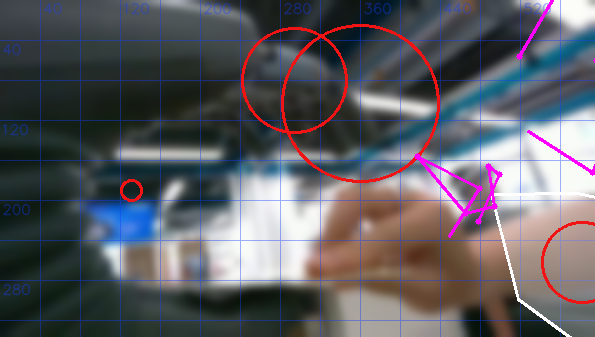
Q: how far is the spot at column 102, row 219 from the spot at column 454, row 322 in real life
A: It's about 6.25 metres.
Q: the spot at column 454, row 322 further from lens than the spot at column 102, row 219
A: no
